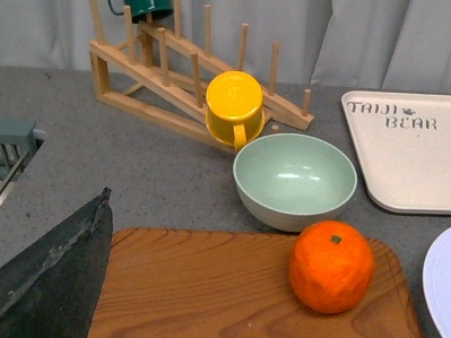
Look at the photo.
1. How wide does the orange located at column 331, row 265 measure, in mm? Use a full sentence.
Side to side, the width of the orange located at column 331, row 265 is about 70 millimeters.
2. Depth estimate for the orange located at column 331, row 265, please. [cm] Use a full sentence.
The distance between the lens and the orange located at column 331, row 265 is 37.0 centimeters.
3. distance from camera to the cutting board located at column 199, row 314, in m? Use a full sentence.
In this image, the depth of the cutting board located at column 199, row 314 is roughly 0.398 meters.
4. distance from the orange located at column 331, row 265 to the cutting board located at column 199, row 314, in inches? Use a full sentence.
A straight line from the orange located at column 331, row 265 to the cutting board located at column 199, row 314 would be 5.0 inches long.
